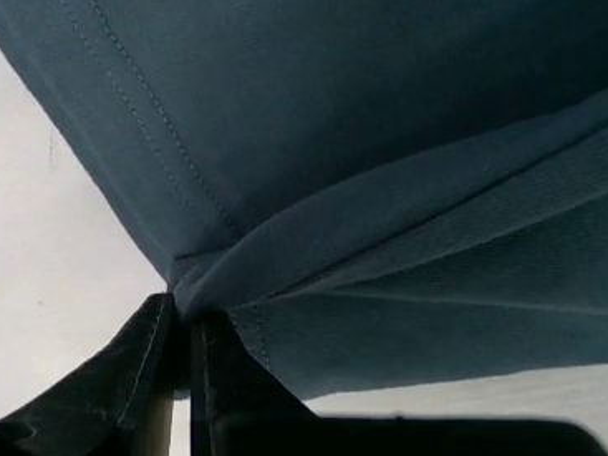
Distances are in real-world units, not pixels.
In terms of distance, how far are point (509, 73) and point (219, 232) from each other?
0.227 ft

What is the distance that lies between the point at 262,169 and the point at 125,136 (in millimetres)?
32

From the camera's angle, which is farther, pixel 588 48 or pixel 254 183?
pixel 254 183

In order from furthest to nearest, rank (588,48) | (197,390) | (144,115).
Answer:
(144,115) → (588,48) → (197,390)

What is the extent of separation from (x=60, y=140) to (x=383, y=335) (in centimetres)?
9.0

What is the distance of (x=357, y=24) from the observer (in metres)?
0.12

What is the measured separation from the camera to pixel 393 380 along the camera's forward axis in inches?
6.33

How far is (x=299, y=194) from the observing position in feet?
0.46

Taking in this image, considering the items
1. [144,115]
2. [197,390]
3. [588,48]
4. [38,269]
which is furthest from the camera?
[38,269]

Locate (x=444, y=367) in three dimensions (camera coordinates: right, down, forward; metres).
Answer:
(0.032, 0.032, 0.156)

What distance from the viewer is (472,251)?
132 millimetres

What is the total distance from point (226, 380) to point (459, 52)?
0.07m

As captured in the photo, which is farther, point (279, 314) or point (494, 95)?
point (279, 314)

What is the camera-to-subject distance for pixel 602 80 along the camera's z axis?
0.377 feet

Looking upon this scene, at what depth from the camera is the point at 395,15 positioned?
4.55 inches

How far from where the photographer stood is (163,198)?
14.8 centimetres

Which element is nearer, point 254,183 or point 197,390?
point 197,390

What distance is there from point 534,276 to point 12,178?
0.13 metres

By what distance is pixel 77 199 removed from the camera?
162mm

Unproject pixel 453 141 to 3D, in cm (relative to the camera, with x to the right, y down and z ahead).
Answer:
(2.7, -1.6, 12.6)

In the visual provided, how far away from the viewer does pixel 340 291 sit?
143 millimetres

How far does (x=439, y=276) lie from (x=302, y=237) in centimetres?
2.9

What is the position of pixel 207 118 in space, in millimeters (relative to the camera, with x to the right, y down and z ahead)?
(-20, -23, 134)
